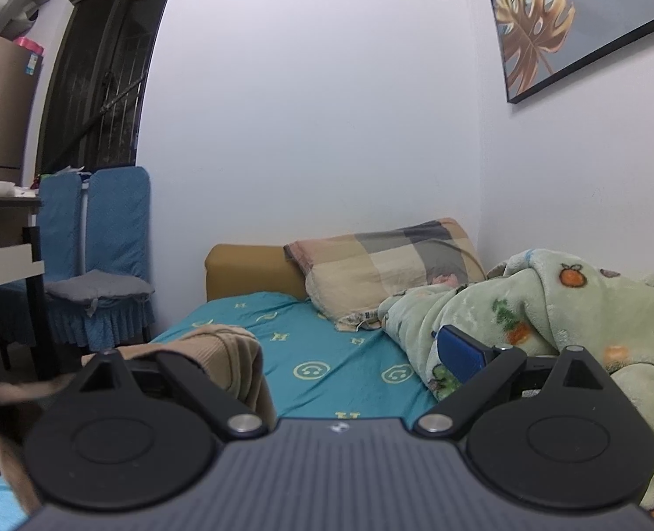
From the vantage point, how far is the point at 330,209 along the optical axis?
1292 millimetres

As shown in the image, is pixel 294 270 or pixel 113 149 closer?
pixel 294 270

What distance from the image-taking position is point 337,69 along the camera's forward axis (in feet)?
4.003

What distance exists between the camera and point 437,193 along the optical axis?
1290 millimetres

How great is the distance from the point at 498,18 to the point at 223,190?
53.04 inches

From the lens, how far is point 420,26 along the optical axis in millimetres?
1185

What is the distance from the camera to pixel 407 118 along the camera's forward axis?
124.9 cm

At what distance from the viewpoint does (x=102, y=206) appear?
48.62 inches

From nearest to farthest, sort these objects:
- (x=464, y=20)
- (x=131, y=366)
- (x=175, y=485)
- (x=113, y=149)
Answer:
(x=175, y=485) → (x=131, y=366) → (x=464, y=20) → (x=113, y=149)

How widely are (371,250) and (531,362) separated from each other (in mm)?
1040

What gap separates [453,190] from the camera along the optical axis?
128.9cm

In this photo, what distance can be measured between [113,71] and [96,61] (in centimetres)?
16.3

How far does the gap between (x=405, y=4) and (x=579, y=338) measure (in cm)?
159.6

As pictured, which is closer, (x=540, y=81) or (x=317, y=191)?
(x=540, y=81)

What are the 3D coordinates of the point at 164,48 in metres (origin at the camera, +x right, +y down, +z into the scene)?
(-0.816, -1.045, 1.189)

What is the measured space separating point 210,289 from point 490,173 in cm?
121.4

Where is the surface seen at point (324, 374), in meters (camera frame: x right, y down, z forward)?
(-0.006, 0.216, 0.621)

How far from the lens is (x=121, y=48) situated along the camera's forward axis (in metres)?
1.278

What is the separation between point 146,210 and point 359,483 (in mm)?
1502

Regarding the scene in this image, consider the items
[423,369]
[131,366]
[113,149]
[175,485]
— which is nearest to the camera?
[175,485]

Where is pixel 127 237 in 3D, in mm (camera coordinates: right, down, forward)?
(-889, -111, 1255)

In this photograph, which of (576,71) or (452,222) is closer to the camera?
(576,71)

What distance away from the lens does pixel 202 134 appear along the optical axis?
125.4cm
